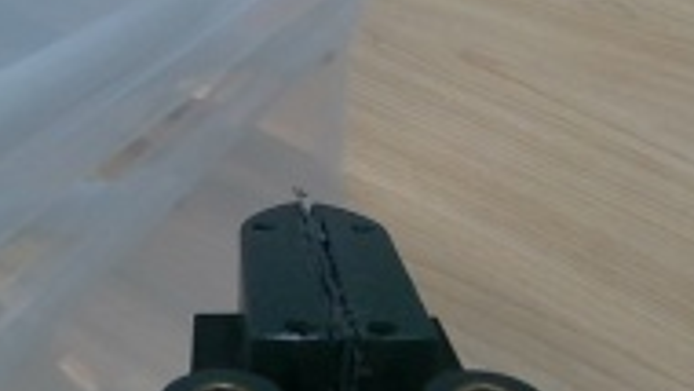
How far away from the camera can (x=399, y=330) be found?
0.086 meters

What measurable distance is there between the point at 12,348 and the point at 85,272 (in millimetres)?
36

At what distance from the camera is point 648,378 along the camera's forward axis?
0.801ft

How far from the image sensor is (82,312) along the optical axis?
9.95 inches

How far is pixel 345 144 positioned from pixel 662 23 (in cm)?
14.6

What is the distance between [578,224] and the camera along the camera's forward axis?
0.918 ft

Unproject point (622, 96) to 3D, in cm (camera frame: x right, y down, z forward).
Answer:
(10.3, -3.7, 31.9)

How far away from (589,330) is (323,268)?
0.568 ft

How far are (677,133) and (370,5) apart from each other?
0.442ft

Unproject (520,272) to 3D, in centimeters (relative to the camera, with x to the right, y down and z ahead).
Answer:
(5.5, 2.5, 26.7)

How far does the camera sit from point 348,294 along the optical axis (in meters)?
0.093

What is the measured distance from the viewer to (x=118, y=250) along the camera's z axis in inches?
10.61

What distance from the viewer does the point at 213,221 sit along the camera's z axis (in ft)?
0.915

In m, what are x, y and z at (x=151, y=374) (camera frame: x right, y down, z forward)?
(-0.061, 0.055, 0.238)

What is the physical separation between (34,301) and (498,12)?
226 mm

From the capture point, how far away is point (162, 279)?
26.2 centimetres

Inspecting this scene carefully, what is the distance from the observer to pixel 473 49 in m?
0.338

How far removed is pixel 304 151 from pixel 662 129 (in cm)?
13.1
